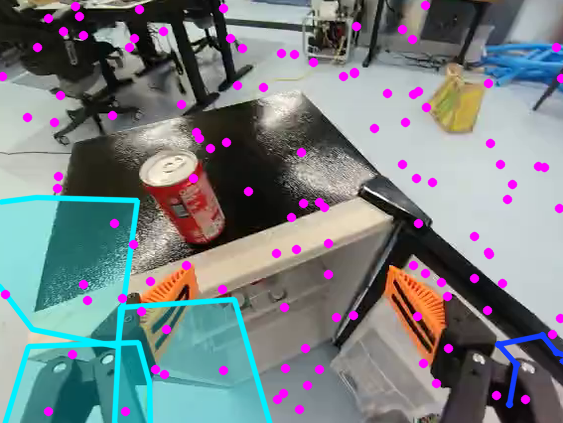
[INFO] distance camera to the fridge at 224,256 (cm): 28.9
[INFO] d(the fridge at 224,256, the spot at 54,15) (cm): 183.1
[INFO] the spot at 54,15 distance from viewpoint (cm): 125.9
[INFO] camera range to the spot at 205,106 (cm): 216.2
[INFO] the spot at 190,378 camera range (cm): 52.6
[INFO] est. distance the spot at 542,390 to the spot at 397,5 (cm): 355.1
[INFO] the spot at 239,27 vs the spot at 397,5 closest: spot at 397,5
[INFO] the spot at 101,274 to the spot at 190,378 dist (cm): 38.5
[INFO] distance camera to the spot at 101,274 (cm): 28.6
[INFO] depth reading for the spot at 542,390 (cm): 8.2
